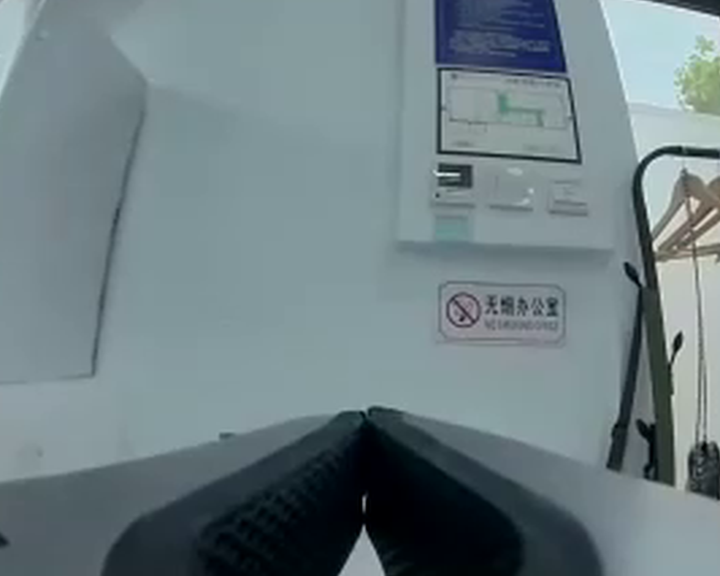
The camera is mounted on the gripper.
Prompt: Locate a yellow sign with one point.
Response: yellow sign not visible

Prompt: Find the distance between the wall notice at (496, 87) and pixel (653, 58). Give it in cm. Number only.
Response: 101.4

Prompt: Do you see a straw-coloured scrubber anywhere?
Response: no

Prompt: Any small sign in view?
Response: yes

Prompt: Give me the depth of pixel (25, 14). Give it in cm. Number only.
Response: 45.9

